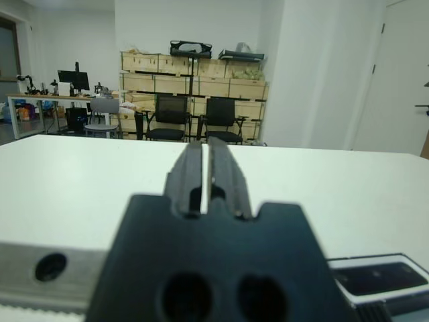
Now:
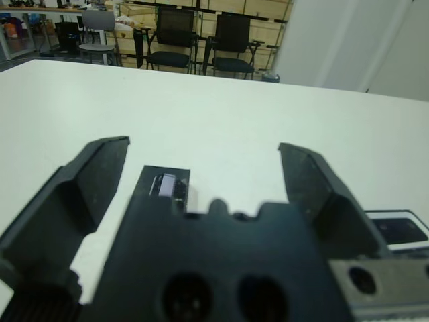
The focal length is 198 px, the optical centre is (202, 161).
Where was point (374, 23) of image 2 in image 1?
[341, 96]
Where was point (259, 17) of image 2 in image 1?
[242, 98]
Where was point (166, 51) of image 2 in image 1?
[163, 128]
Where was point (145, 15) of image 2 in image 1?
[145, 101]
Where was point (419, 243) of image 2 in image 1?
[418, 288]
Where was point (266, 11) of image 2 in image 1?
[247, 94]
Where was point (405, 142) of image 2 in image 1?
[389, 190]
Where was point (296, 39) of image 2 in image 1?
[276, 113]
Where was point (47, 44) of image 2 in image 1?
[56, 126]
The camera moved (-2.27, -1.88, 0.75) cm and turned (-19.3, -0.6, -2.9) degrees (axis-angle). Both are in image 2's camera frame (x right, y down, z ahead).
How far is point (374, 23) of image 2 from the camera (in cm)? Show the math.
Match in image 1: (341, 96)
Lens distortion: too large to triangulate
Depth by eye ≈ 242.4 cm
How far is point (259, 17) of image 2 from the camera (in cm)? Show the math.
Match in image 1: (242, 98)
Lens distortion: small
With the camera's turn undone = (242, 98) rotated by (19.3, 0.6, 2.9) degrees = (258, 15)
Parallax in y = 15 - 17 = -2 px, too small to triangulate
Depth by eye ≈ 260.6 cm
